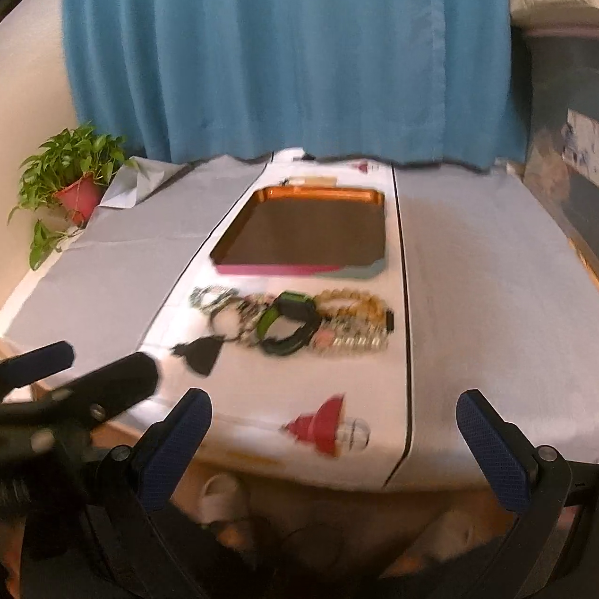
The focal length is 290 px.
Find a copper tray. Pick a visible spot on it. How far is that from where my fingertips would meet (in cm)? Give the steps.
Where the fingertips would meet: at (334, 384), depth ~ 12.9 cm
Copper tray: at (288, 229), depth ~ 46.5 cm
Forward = object depth - fingertip depth = 46.5 - 12.9 = 33.6 cm
Right of the fingertips ~ -7.4 cm
Down from the fingertips ~ -16.1 cm
Total distance = sqrt(forward**2 + right**2 + down**2) = sqrt(33.6**2 + (-7.4)**2 + (-16.1)**2) = 38.0 cm
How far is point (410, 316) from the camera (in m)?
0.32
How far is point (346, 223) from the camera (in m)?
0.47
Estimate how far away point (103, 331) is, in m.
0.33
